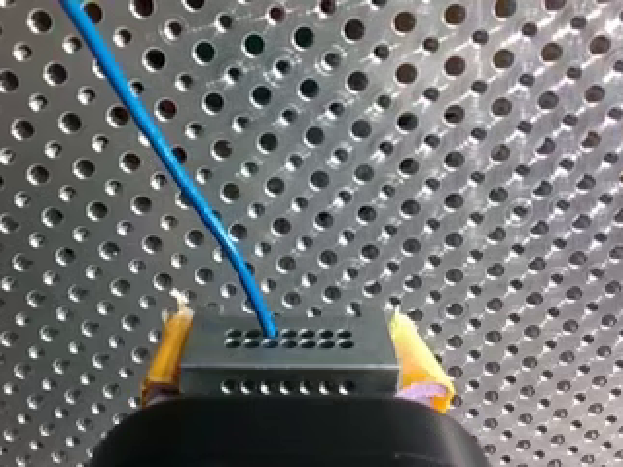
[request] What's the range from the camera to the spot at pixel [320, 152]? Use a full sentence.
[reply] The spot at pixel [320, 152] sits 258 mm from the camera.
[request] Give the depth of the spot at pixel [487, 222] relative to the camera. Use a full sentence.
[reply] The picture puts the spot at pixel [487, 222] at a depth of 281 mm.
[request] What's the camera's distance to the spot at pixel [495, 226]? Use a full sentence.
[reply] From the viewpoint of this photo, the spot at pixel [495, 226] is 282 mm away.
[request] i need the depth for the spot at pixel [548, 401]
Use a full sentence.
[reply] Measured from the camera, the spot at pixel [548, 401] is 335 mm away.
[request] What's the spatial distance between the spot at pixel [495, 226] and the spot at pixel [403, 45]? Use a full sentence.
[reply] Going straight from the spot at pixel [495, 226] to the spot at pixel [403, 45] covers 96 mm.
